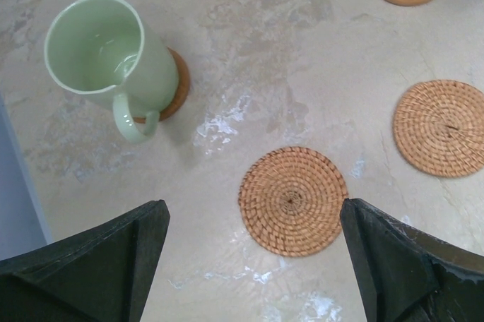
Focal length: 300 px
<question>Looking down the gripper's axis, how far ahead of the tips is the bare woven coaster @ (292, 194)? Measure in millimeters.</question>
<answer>92 mm</answer>
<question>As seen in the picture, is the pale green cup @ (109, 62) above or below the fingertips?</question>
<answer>Above</answer>
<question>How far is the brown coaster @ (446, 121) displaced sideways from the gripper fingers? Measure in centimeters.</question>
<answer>17.7 cm to the right</answer>
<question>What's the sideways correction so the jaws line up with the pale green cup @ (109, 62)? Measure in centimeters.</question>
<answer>15.9 cm to the left</answer>
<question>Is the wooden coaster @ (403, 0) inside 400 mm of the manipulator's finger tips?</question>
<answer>Yes</answer>
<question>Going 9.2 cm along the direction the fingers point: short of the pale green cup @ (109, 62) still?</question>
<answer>Yes</answer>
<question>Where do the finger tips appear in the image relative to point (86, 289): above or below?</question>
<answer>Above</answer>
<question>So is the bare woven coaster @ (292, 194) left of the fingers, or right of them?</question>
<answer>Right</answer>
